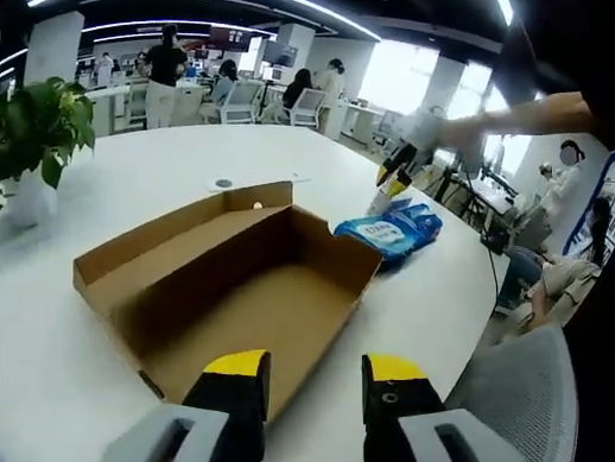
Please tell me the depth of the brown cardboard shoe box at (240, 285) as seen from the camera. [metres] 0.327 metres.
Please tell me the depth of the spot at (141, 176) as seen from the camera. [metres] 0.507 metres.
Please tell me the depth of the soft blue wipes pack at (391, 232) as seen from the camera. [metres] 0.465 metres.
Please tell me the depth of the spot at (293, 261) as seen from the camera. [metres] 0.391 metres.
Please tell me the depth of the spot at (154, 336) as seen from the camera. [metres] 0.219 metres.
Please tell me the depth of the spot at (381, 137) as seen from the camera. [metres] 4.090 metres.
